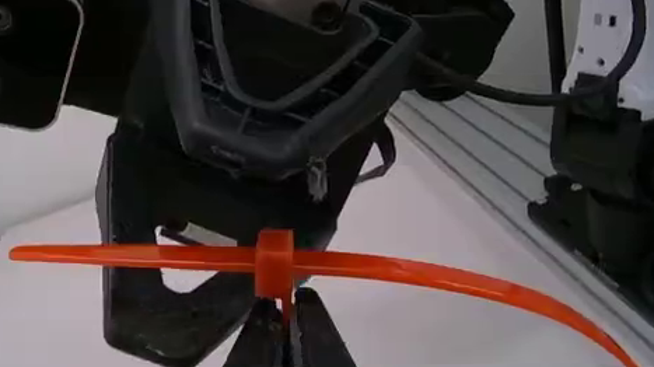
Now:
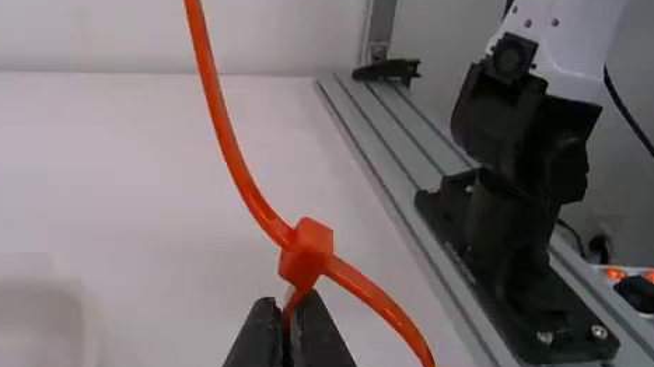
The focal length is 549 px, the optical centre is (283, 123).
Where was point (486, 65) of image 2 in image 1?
[570, 105]
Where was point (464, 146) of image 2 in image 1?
[572, 175]
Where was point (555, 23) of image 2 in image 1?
[626, 56]
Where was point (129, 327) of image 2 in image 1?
out of view
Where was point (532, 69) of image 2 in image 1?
[621, 102]
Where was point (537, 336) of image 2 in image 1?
out of view
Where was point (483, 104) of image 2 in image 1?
[580, 139]
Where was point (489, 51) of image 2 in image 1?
[567, 90]
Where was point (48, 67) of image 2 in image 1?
hidden
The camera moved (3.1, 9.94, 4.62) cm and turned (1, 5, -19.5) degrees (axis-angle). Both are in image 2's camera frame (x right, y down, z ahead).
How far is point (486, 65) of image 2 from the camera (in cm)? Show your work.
Match in image 1: (570, 105)
Lens distortion: small
Without the rotation = (570, 105) rotated by (-1, -5, 19.5) degrees = (501, 200)
Shift in y = 200 - 65 = 135 px
Pixels from centre = 200 - 123 = 77 px
Depth = (focal length × move down - pixels from centre × move ahead) / shift = (549 × 9.94 - 77 × 4.62) / 135 = (5457.06 - 355.74) / 135 = 5101.32 / 135 = 37.8 cm
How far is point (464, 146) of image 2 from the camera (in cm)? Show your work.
Match in image 1: (572, 175)
Lens distortion: small
Without the rotation = (572, 175) rotated by (-1, -5, 19.5) degrees = (481, 265)
Shift in y = 265 - 146 = 119 px
Pixels from centre = 265 - 123 = 142 px
Depth = (focal length × move down - pixels from centre × move ahead) / shift = (549 × 9.94 - 142 × 4.62) / 119 = (5457.06 - 656.04) / 119 = 4801.02 / 119 = 40.3 cm
